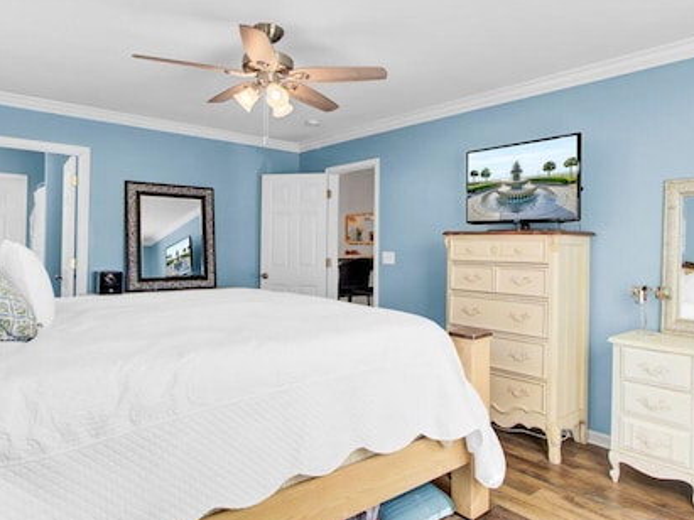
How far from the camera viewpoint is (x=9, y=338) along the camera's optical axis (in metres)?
1.79

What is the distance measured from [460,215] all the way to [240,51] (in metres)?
1.99

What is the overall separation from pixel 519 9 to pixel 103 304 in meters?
2.56

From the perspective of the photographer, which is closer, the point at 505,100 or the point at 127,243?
the point at 505,100

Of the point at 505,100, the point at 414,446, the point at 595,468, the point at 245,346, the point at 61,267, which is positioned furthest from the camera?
the point at 61,267

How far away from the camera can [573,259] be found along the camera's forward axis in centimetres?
299

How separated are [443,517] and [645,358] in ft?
4.16

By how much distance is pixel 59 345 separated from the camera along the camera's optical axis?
1716 mm

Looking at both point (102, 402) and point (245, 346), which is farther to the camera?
point (245, 346)

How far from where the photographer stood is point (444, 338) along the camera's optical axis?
215 centimetres

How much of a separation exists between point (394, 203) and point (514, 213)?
1.48 meters

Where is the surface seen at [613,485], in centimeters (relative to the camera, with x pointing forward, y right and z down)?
(253, 139, 117)

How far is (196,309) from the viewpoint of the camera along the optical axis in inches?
99.3

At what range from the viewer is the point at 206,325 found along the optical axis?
2.10 metres

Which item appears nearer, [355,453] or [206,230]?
[355,453]

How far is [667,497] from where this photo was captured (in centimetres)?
238

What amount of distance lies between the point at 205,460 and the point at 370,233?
239 inches

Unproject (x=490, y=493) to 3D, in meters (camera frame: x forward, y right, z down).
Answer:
(2.48, 0.72, 1.15)

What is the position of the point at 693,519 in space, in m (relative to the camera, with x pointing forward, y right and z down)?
(2.18, 1.57, 1.18)

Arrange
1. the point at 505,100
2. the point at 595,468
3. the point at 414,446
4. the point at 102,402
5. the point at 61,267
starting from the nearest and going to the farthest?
the point at 102,402
the point at 414,446
the point at 595,468
the point at 505,100
the point at 61,267

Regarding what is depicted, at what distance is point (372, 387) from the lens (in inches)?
74.2

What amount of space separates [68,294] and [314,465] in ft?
12.2

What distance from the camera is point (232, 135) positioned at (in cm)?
526
